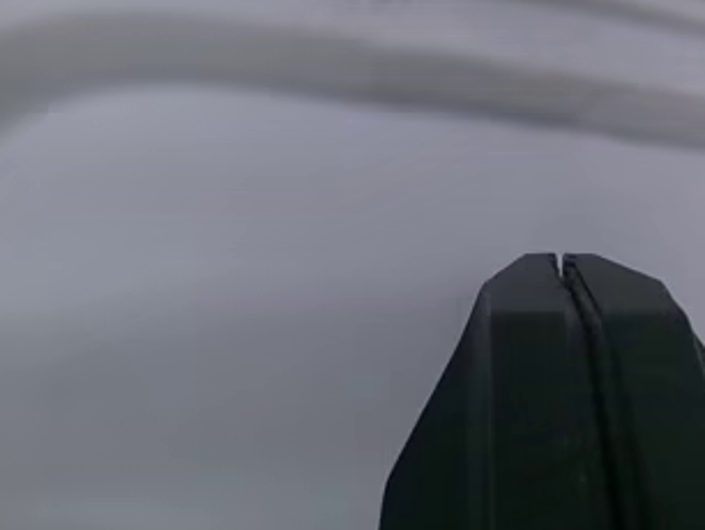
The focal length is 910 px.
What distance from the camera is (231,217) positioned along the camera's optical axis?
96 millimetres

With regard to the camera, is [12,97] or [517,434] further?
[12,97]

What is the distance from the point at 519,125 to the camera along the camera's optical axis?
106 millimetres

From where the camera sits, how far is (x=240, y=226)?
0.096 metres

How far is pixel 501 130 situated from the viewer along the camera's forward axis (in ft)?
0.345

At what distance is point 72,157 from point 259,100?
0.77 inches

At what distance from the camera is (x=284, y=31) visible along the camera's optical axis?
3.88 inches

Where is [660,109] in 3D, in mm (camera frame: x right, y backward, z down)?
(39, -111, -20)

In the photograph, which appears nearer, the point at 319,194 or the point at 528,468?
the point at 528,468

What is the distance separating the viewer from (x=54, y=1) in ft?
0.309

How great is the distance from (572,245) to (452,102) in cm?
2.2

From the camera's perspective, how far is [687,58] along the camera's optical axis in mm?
113

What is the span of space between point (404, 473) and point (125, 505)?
0.030 meters

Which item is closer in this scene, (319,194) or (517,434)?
(517,434)

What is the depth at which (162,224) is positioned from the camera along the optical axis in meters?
0.095

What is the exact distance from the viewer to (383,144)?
10.1 cm

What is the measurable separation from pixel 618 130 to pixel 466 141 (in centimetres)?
2.1

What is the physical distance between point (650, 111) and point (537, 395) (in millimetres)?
57

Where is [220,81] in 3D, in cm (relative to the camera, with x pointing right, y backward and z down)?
(-1.4, -9.9, -2.0)

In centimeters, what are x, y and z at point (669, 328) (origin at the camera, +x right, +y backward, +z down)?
(2.6, -7.2, 0.5)
